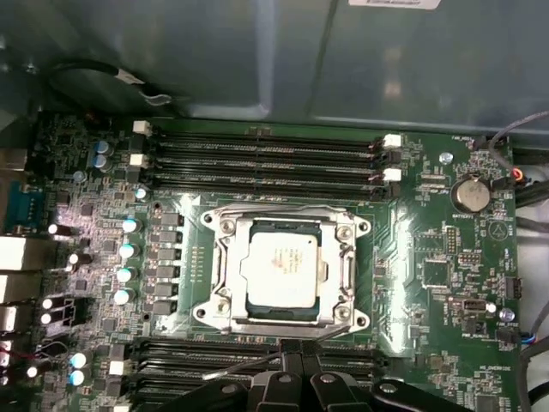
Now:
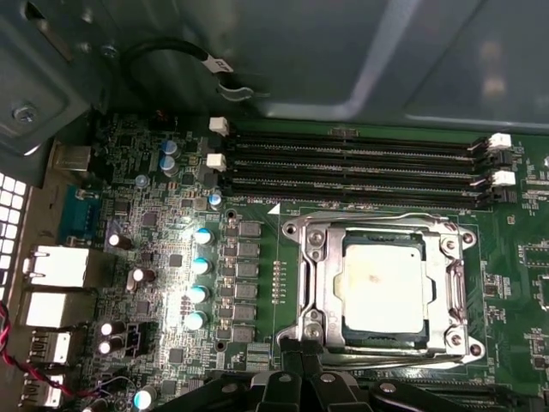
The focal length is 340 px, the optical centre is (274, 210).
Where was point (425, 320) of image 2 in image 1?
[317, 297]
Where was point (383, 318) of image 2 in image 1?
[281, 295]
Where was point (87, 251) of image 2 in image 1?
[24, 239]
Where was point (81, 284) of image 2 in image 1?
[19, 268]
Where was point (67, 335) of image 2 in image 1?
[13, 308]
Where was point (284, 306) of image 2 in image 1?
[200, 284]
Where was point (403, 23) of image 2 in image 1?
[272, 49]
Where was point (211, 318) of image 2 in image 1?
[139, 293]
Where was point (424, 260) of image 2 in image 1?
[320, 246]
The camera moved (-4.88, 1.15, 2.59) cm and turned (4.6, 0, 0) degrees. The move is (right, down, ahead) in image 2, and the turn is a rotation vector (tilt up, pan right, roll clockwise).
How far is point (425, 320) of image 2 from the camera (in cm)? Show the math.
Match in image 1: (317, 297)
Lens distortion: small
With the camera's turn undone = (317, 297) rotated by (-4.6, 0, 0) degrees = (318, 327)
Parallax in x = 318 - 425 = -107 px
Pixels from centre = 318 - 274 = 44 px
Depth = (focal length * move right - pixels from centre * move ahead) / parallax = (340 * (-4.88) - 44 * 2.59) / (-107) = (-1659.2 - 113.96) / (-107) = -1773.16 / (-107) = 16.6 cm
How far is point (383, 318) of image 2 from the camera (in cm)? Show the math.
Match in image 1: (281, 295)
Lens distortion: small
With the camera's turn undone = (281, 295) rotated by (-4.6, 0, 0) degrees = (281, 325)
Parallax in x = 281 - 383 = -102 px
Pixels from centre = 281 - 274 = 7 px
Depth = (focal length * move right - pixels from centre * move ahead) / parallax = (340 * (-4.88) - 7 * 2.59) / (-102) = (-1659.2 - 18.13) / (-102) = -1677.33 / (-102) = 16.4 cm
